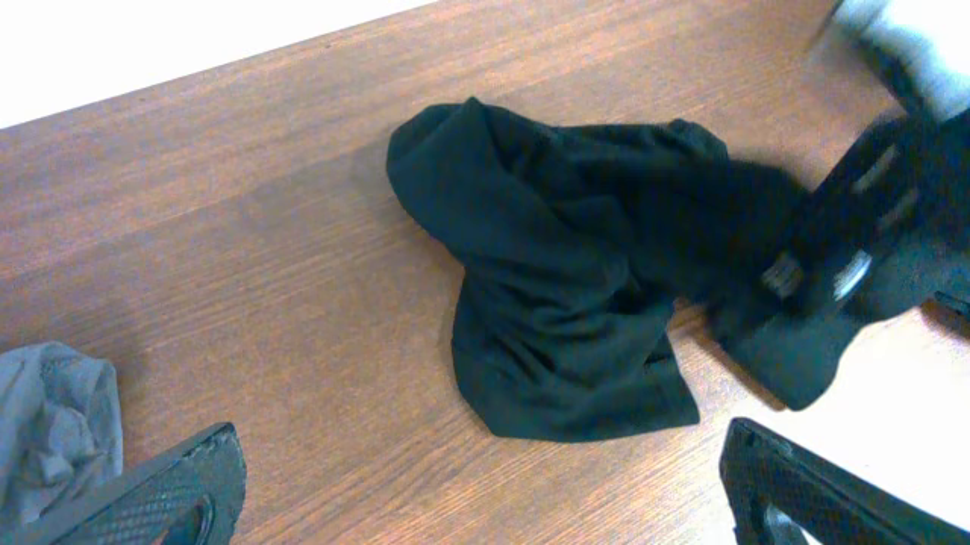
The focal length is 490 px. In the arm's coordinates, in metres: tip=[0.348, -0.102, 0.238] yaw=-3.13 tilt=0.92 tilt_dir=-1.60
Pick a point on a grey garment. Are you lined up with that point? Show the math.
Grey garment: pixel (58, 385)
Where the gripper would land if lowered vertically: (461, 494)
Offset right in the image ≈ -0.247 m
Offset up in the image ≈ 0.055 m
Image right, in the arm's axes = (cos(yaw), sin(yaw)) = (cos(-3.13), sin(-3.13)) = (-1.000, -0.012)
Image up, in the arm's axes = (-sin(yaw), cos(yaw)) = (0.012, -1.000)
Move = offset right × image right + offset up × image up = -0.247 × (-1.000, -0.012) + 0.055 × (0.012, -1.000) = (0.248, -0.052) m
Target = tip + move = (0.348, -0.102) + (0.248, -0.052) = (0.596, -0.154) m
Distance to move = √(0.248² + (-0.052)²) = 0.253 m
Lined up (within 0.02 m)? 0.253 ≥ 0.02, so no
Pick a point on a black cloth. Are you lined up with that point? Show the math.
Black cloth: pixel (603, 218)
Where the gripper would land if lowered vertically: (461, 494)
Offset right in the image ≈ 0.088 m
Offset up in the image ≈ 0.167 m
Image right, in the arm's axes = (cos(yaw), sin(yaw)) = (cos(-3.13), sin(-3.13)) = (-1.000, -0.012)
Image up, in the arm's axes = (-sin(yaw), cos(yaw)) = (0.012, -1.000)
Move = offset right × image right + offset up × image up = 0.088 × (-1.000, -0.012) + 0.167 × (0.012, -1.000) = (-0.086, -0.168) m
Target = tip + move = (0.348, -0.102) + (-0.086, -0.168) = (0.262, -0.270) m
Distance to move = √((-0.086)² + (-0.168)²) = 0.189 m
Lined up (within 0.02 m)? 0.189 ≥ 0.02, so no
